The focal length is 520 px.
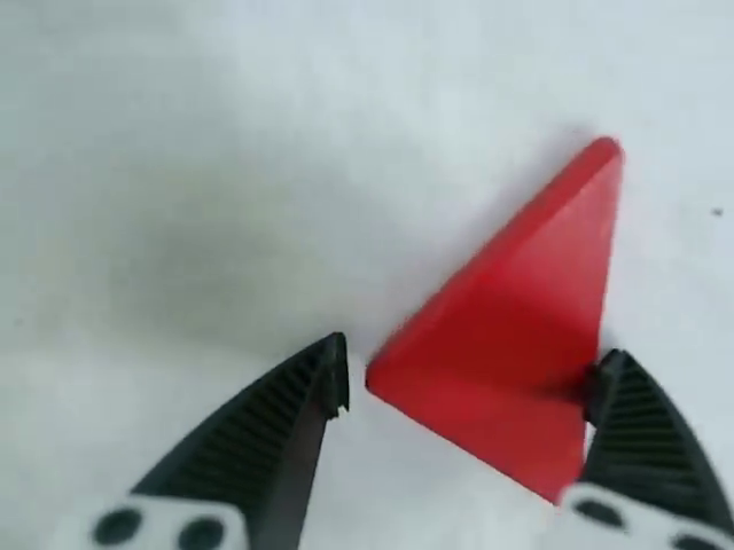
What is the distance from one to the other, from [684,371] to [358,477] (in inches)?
3.34

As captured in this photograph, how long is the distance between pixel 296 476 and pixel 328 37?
77mm

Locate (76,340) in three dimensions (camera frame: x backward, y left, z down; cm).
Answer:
(-12.2, 7.1, 1.5)

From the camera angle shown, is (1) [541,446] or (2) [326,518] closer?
(1) [541,446]

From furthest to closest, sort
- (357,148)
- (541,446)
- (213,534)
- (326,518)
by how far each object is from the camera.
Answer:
1. (326,518)
2. (541,446)
3. (357,148)
4. (213,534)

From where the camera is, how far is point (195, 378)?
0.414ft

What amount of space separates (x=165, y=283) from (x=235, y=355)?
0.023 m

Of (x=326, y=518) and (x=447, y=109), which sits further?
(x=326, y=518)

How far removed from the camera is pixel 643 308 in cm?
10.8

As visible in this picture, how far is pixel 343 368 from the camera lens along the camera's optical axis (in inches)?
4.63

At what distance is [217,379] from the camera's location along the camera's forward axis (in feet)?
0.414

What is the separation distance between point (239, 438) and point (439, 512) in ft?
0.260

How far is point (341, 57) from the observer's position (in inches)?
3.43

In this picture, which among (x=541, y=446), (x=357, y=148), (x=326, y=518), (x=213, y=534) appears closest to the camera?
(x=213, y=534)

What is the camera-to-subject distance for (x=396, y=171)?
0.096 meters

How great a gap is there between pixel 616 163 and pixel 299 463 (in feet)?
0.259

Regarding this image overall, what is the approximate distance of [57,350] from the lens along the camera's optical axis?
12.4cm

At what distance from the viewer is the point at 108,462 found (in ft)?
0.473

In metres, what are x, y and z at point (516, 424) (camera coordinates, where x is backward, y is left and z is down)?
(-0.123, -0.033, 0.035)

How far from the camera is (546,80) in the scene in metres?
0.087

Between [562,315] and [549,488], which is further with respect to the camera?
[549,488]

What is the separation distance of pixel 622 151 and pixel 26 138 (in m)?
0.109

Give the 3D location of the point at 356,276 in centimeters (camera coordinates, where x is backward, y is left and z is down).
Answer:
(-10.9, 0.5, 0.0)
